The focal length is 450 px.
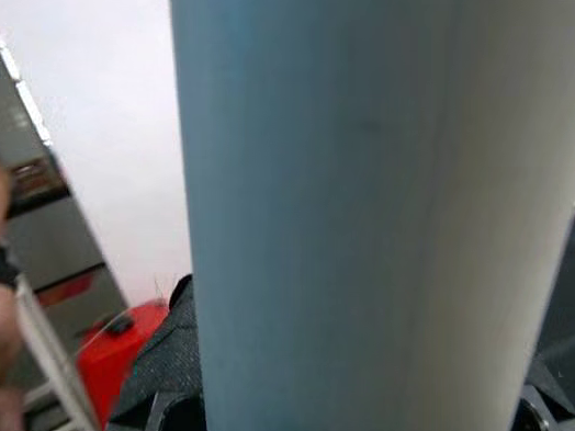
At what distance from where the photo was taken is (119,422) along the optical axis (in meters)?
0.061

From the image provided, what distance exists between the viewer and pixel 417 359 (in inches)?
1.91

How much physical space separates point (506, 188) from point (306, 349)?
0.026 meters

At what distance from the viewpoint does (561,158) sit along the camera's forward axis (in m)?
0.042

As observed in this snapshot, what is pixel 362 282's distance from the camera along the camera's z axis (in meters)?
0.045

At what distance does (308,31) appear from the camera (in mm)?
38

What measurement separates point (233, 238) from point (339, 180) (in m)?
0.014

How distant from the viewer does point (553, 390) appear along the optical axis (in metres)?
0.068

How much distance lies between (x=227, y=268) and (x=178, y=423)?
27 millimetres

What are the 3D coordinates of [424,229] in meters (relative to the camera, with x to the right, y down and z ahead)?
(0.013, 0.001, 0.043)

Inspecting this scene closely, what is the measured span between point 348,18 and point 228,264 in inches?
1.11

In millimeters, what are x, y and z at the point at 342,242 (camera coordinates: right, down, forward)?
(5, 3, 44)

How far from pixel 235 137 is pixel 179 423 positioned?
0.042 metres

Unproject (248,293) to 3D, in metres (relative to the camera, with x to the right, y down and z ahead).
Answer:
(-0.004, 0.009, 0.049)

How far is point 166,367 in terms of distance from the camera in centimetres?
6.6

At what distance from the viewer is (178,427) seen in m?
0.061

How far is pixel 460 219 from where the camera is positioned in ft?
0.140

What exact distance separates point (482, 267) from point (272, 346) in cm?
2.4
